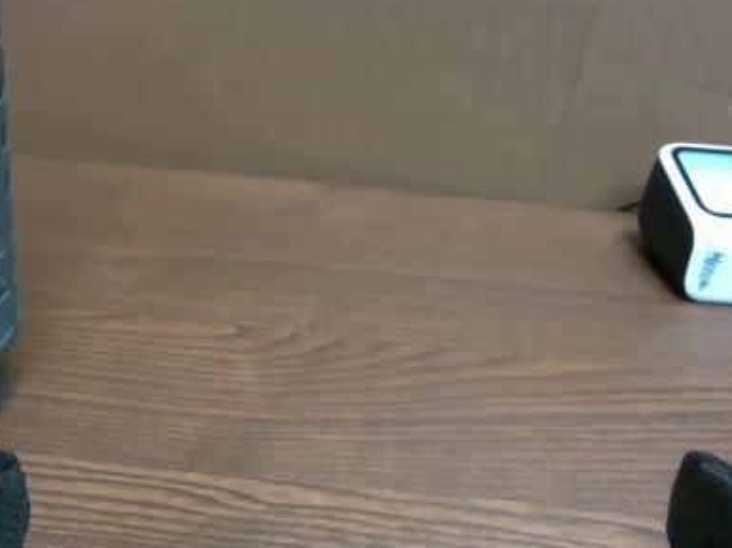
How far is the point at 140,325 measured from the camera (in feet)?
1.293

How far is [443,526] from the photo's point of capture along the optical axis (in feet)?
0.950

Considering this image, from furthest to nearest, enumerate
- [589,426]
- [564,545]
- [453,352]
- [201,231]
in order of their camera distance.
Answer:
[201,231] > [453,352] > [589,426] > [564,545]

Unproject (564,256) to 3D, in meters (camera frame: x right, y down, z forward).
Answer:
(0.169, -0.015, 0.534)

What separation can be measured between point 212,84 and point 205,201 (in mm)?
116

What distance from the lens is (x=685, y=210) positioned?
18.77 inches

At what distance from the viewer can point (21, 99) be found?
59.0 centimetres

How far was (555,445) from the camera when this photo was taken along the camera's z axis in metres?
0.342

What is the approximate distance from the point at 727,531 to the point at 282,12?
55.2 centimetres

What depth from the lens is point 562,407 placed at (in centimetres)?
37.0

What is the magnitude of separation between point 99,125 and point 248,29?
0.603 feet

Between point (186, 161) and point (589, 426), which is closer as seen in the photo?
point (589, 426)

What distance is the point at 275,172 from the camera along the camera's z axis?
2.034ft

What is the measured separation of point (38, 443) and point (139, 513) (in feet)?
0.236

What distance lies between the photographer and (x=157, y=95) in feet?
1.921

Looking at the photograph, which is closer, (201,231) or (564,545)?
(564,545)

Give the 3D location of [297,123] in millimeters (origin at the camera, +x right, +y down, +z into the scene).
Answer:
(-67, -146, 595)

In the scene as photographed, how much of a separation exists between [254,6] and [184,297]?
0.284 meters

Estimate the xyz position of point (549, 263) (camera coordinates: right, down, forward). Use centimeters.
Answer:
(15.1, -0.9, 51.8)

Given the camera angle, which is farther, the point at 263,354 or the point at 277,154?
the point at 277,154

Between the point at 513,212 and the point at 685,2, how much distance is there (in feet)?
0.745

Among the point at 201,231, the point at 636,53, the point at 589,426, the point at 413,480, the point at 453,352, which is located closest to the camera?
the point at 413,480

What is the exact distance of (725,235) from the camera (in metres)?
0.462
